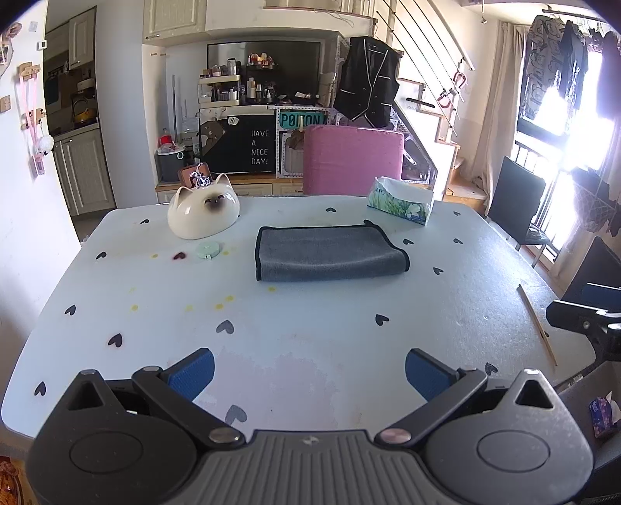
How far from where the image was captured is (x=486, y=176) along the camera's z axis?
251.8 centimetres

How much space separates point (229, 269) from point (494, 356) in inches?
20.18

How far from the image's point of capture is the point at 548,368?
1.256 ft

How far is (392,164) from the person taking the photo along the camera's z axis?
200.4cm

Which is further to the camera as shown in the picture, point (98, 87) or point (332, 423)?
point (98, 87)

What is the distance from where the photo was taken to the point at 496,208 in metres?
1.63

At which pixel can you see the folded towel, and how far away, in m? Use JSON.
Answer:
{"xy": [328, 253], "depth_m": 0.579}

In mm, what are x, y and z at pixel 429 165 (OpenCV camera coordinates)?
(1077, -1044, 2273)

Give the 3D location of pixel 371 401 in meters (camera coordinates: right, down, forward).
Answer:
(0.083, 0.156, 0.355)

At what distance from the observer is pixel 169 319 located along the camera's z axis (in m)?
0.44

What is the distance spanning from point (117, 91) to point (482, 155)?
3.50m

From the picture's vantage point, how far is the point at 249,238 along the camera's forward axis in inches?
24.76

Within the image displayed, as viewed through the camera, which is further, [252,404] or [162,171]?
[162,171]

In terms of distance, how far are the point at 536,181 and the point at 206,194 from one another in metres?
1.75

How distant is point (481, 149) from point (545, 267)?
144.0 cm

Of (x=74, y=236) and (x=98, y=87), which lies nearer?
(x=74, y=236)

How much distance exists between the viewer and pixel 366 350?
1.370 ft

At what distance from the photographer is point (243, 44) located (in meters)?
1.73
